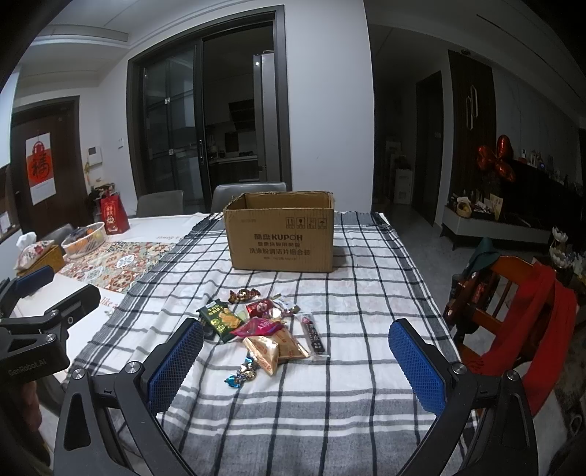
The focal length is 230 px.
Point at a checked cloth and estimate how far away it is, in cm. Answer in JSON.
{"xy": [347, 412], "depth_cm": 22.3}
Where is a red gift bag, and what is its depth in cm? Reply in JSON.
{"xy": [114, 219], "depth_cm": 80.4}
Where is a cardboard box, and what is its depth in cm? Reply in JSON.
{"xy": [275, 230], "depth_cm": 46.1}
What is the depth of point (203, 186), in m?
1.781
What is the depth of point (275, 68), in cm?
120.6
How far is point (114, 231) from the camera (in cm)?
82.6
